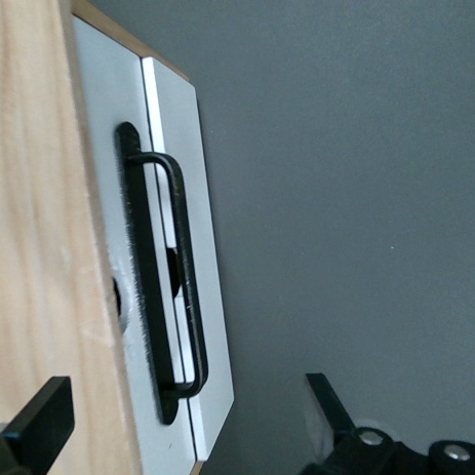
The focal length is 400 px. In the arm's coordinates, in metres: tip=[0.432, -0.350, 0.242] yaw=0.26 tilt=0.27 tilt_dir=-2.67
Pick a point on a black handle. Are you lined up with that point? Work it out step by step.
Black handle: pixel (171, 390)
Spot straight below the gripper: (270, 275)
Gap right in the image ≈ -0.049 m
Gap up in the image ≈ -0.051 m
Image right, in the arm's axes = (cos(yaw), sin(yaw)) = (cos(0.26), sin(0.26)) = (0.966, 0.257)
Image up, in the arm's axes = (-sin(yaw), cos(yaw)) = (-0.257, 0.966)
Move = gap right * image right + gap up * image up = -0.049 * (0.966, 0.257) + (-0.051) * (-0.257, 0.966) = (-0.034, -0.062) m
Target = tip + move = (0.432, -0.350) + (-0.034, -0.062) = (0.398, -0.412) m
Length of the move = sqrt((-0.034)^2 + (-0.062)^2) = 0.071 m
Lined up (within 0.02 m)? 0.071 >= 0.02, so no
